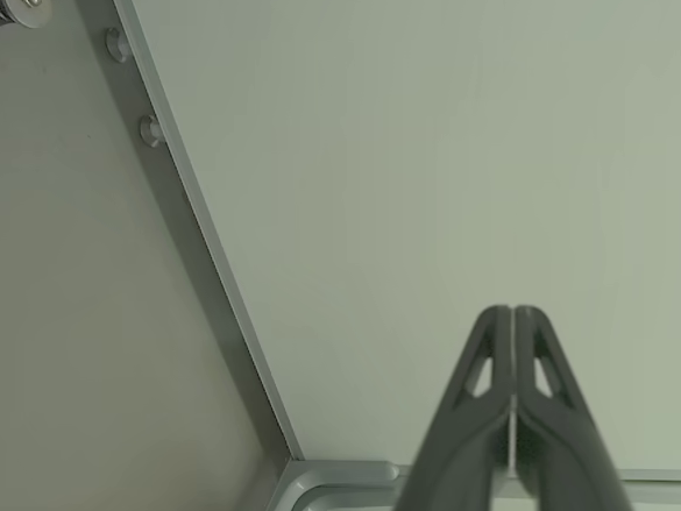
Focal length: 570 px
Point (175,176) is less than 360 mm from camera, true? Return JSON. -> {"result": false}
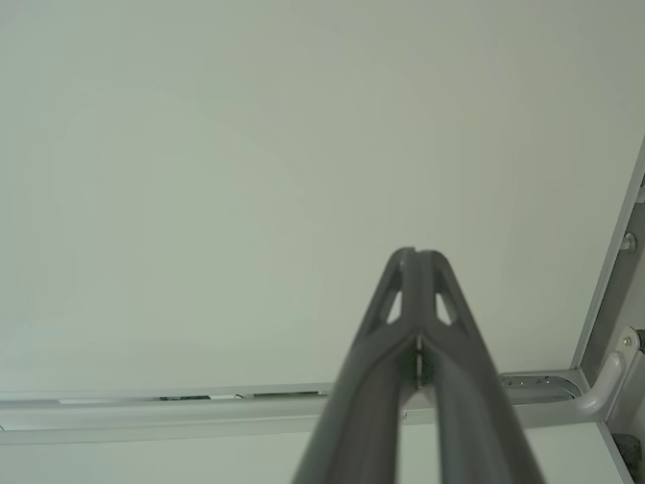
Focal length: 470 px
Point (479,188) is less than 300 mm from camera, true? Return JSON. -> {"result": false}
